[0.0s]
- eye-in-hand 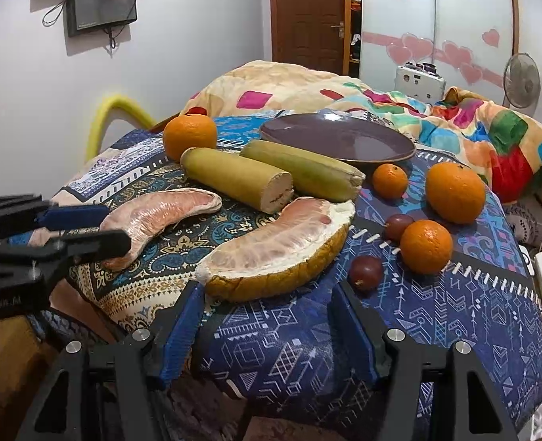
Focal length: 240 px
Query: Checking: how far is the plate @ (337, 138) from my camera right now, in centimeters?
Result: 29.9 cm
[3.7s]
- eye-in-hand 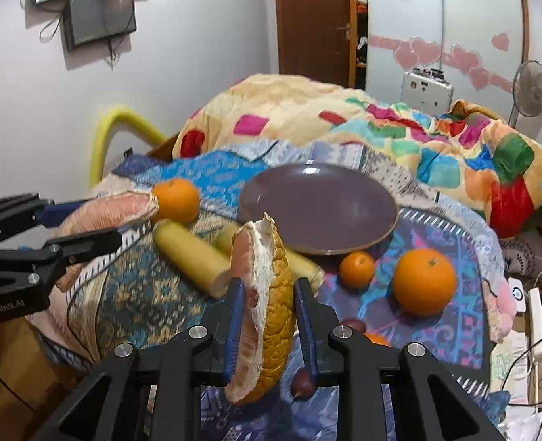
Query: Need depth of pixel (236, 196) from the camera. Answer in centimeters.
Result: 33.6 cm
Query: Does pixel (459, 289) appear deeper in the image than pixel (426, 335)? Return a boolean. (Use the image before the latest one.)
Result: True
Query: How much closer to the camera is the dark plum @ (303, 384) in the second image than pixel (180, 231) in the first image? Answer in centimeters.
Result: 3.3 cm
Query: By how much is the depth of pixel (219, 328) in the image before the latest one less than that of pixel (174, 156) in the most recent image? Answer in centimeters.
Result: 64.4 cm
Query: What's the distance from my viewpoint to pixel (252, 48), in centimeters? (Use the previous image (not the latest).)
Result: 211.8 cm
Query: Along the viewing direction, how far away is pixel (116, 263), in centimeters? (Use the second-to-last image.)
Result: 13.3 cm
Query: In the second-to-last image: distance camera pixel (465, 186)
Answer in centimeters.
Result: 15.5 cm
